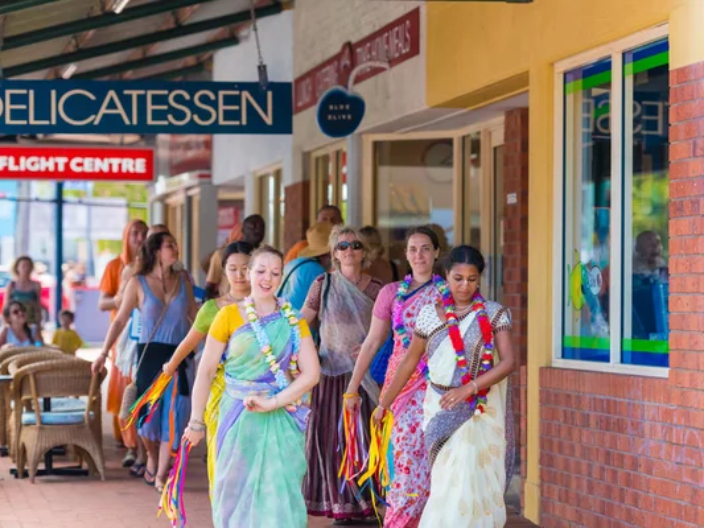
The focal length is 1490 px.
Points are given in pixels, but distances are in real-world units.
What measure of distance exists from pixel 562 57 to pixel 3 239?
42565 millimetres

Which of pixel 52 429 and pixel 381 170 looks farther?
pixel 381 170

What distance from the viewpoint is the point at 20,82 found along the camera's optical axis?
12394mm

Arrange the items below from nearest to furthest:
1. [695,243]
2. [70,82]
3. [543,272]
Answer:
[695,243], [543,272], [70,82]

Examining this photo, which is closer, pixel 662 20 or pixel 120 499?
pixel 662 20

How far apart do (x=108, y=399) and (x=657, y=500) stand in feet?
22.6

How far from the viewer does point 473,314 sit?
282 inches

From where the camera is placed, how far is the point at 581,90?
8.58m

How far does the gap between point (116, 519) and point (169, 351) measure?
5.61 ft

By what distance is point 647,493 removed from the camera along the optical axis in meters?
7.37

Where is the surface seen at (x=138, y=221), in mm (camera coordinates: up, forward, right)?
(361, 12573, -1800)

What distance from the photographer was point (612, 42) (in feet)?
26.2

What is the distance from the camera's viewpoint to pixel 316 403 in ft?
30.0

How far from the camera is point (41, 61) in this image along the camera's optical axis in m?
15.7

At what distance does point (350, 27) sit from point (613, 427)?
6.31m

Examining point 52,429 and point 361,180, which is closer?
point 52,429

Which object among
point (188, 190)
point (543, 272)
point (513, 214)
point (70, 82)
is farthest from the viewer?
point (188, 190)

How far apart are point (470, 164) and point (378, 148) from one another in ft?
4.36

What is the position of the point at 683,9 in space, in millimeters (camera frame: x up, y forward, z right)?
(1196, 7025, 1559)

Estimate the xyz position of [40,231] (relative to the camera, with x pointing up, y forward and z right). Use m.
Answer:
(1.13, 52.11, -10.87)

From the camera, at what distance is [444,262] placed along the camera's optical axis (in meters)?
7.56

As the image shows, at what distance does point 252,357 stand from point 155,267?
162 inches

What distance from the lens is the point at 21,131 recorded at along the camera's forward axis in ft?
40.8
